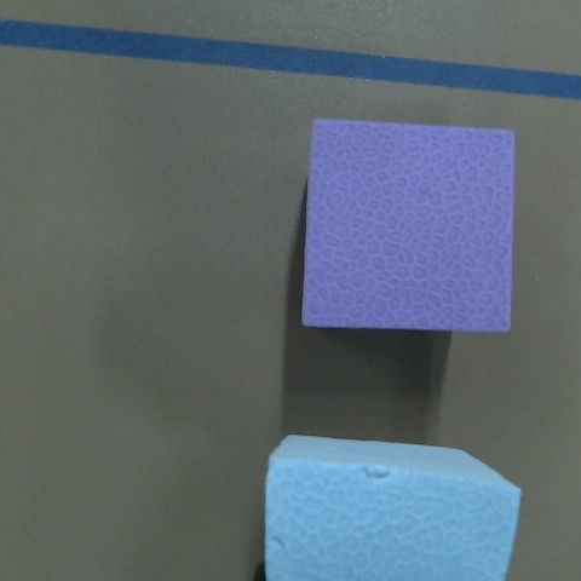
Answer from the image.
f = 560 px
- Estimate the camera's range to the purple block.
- 16.3 cm.
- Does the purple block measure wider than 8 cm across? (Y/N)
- N.
